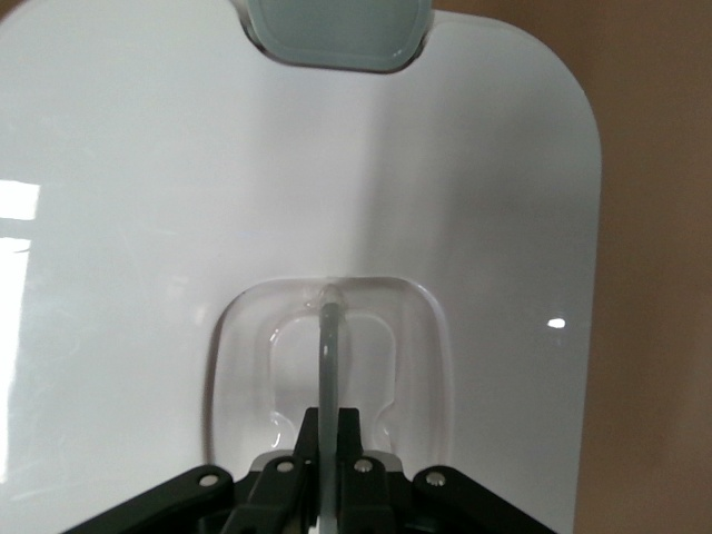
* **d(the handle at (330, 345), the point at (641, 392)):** 13.9 inches
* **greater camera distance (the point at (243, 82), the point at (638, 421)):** The point at (638, 421)
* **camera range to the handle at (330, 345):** 6.7 inches
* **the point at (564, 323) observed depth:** 9.2 inches
